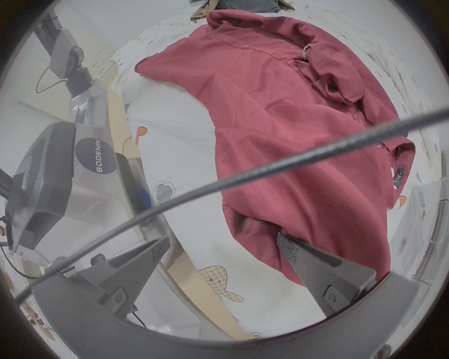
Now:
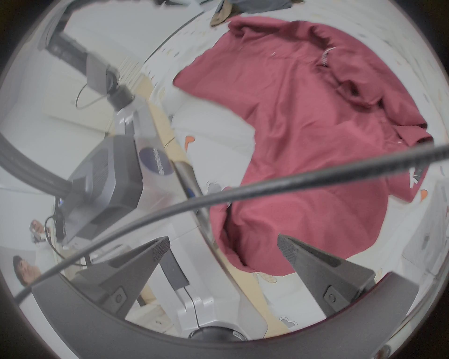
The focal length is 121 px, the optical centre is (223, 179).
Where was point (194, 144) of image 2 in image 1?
[145, 137]
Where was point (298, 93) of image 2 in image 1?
[271, 84]
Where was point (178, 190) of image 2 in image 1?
[118, 193]
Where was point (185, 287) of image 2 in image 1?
[134, 312]
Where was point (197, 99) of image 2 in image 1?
[158, 86]
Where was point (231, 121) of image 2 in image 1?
[190, 111]
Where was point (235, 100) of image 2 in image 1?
[198, 86]
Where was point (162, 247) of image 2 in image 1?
on the gripper
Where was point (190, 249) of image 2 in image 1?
hidden
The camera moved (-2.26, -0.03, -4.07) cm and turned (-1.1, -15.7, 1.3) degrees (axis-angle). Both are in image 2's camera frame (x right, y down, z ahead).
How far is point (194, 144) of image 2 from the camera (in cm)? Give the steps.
In image 1: (145, 137)
Lens distortion: too large to triangulate
Depth ≈ 27.2 cm
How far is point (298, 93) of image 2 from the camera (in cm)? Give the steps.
In image 1: (271, 84)
Lens distortion: too large to triangulate
Depth ≈ 16.3 cm
